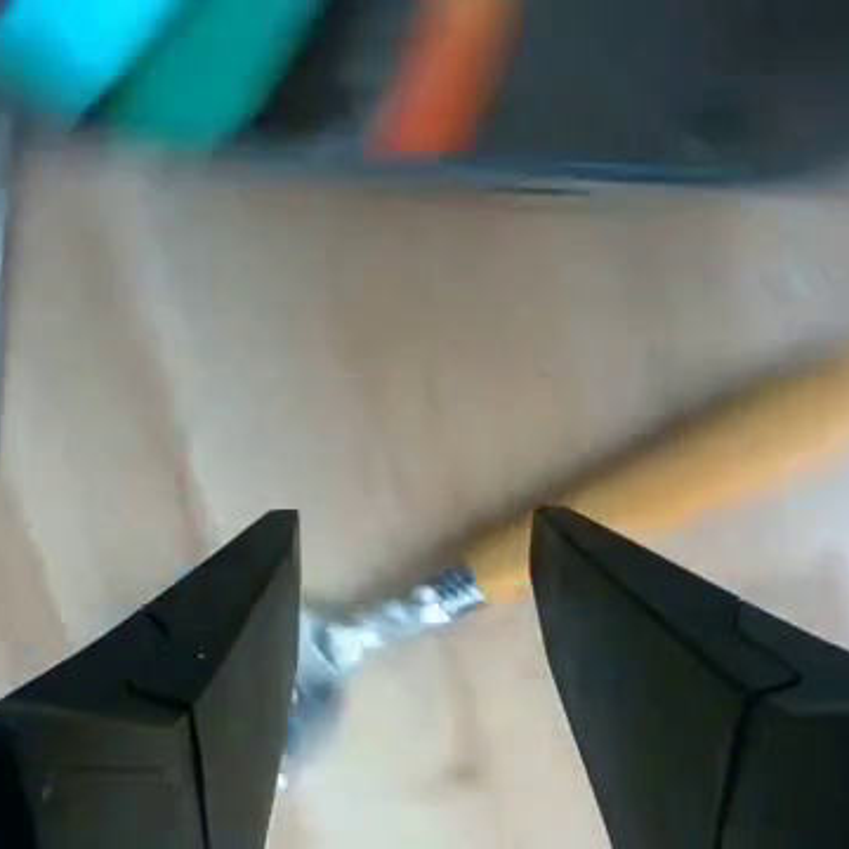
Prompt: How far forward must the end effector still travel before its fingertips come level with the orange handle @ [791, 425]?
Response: approximately 5.4 centimeters

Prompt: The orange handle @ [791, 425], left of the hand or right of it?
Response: right

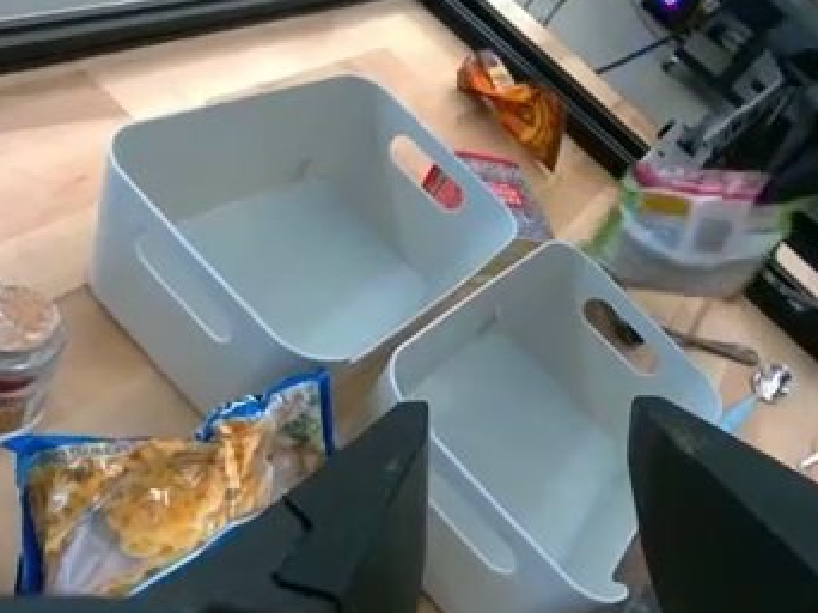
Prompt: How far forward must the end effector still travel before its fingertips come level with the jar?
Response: approximately 14.4 centimeters

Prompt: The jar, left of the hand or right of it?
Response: left

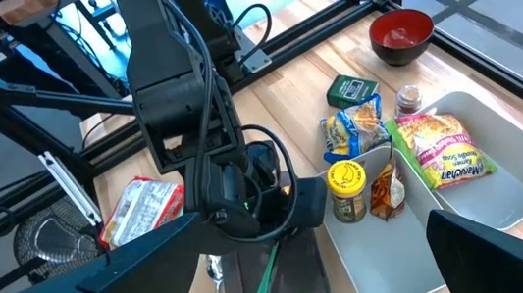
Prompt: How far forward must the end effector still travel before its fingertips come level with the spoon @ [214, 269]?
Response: approximately 30.1 centimeters

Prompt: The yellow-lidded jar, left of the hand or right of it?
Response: right

